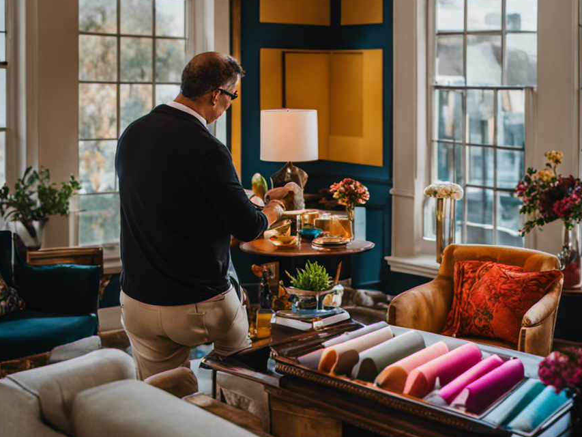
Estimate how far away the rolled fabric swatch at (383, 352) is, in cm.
221.1
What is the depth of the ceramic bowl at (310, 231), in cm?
384.8
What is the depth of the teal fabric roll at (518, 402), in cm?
199.6
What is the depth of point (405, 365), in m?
2.086
